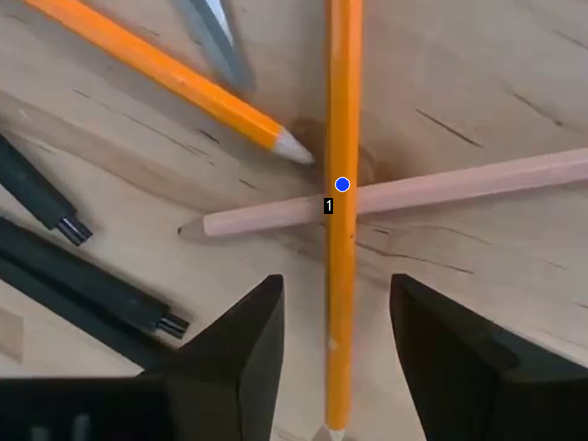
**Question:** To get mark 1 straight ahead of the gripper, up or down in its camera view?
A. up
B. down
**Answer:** A

